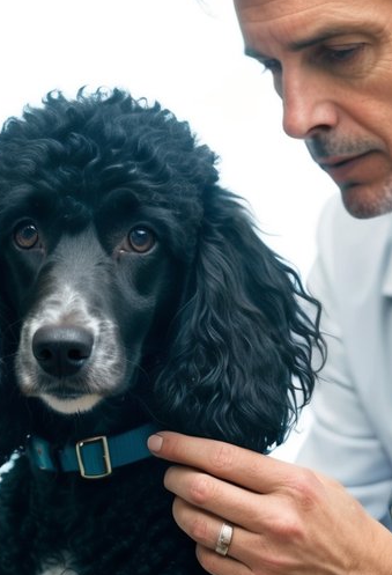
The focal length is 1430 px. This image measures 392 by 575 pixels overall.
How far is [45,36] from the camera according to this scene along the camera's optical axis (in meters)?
2.99

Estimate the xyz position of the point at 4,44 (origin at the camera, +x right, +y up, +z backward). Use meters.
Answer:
(-0.40, 0.50, -3.00)

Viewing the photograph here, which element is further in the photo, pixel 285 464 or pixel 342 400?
pixel 342 400

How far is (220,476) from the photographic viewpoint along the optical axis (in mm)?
969

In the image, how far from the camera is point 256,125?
2.94 meters

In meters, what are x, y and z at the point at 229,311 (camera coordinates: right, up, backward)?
(0.02, -0.02, -1.02)

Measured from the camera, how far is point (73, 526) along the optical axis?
951 mm

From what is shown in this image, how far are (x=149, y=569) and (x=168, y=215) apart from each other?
24cm

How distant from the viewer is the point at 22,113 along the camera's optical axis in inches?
39.8

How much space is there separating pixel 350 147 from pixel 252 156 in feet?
5.42

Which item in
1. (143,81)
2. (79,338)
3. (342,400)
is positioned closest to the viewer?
(79,338)

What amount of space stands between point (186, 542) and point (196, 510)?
2 centimetres

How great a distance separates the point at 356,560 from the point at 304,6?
0.48 metres

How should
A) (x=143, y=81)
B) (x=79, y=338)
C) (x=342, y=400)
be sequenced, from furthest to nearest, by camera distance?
1. (x=143, y=81)
2. (x=342, y=400)
3. (x=79, y=338)

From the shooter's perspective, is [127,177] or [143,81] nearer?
[127,177]

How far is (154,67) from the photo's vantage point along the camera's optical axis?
298cm

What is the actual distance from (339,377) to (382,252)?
0.14 meters

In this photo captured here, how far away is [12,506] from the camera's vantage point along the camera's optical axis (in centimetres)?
100

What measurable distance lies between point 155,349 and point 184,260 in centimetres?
7

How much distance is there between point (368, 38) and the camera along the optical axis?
49.6 inches

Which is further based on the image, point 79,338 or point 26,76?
point 26,76

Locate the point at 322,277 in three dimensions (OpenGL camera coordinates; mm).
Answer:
(135, 11, -1556)

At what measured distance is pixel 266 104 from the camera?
116 inches
